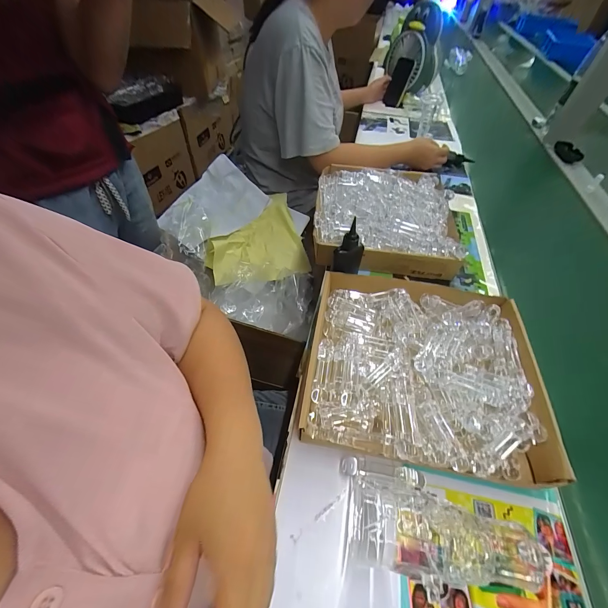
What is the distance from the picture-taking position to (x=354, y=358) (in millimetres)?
412

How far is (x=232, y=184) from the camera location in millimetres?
859

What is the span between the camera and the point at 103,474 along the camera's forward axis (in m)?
0.189

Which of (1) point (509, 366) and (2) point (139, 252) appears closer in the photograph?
(2) point (139, 252)

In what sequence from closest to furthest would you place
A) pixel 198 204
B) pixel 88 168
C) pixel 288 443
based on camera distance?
pixel 288 443, pixel 88 168, pixel 198 204

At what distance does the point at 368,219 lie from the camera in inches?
22.36

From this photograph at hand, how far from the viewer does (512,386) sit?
37.4 centimetres

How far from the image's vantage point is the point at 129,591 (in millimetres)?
191

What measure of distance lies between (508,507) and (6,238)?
52.5 cm

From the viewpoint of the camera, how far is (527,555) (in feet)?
0.932

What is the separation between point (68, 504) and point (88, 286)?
0.136 meters

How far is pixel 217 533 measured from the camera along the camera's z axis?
0.209 m

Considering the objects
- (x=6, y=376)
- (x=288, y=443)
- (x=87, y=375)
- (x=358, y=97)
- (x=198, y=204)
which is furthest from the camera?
(x=358, y=97)

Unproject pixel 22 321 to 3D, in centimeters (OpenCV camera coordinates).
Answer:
(-16.6, 1.1, 17.3)

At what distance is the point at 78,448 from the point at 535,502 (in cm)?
46.7

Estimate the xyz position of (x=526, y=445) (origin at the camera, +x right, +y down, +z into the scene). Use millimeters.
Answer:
(271, 172, 355)

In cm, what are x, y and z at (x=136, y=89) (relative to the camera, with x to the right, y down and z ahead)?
(-88.4, -113.1, 154.3)

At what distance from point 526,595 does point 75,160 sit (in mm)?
883

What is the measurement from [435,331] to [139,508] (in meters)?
0.402

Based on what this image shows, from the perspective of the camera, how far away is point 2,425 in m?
0.158

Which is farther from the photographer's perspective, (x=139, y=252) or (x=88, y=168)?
(x=88, y=168)

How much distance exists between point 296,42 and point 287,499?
34.28 inches
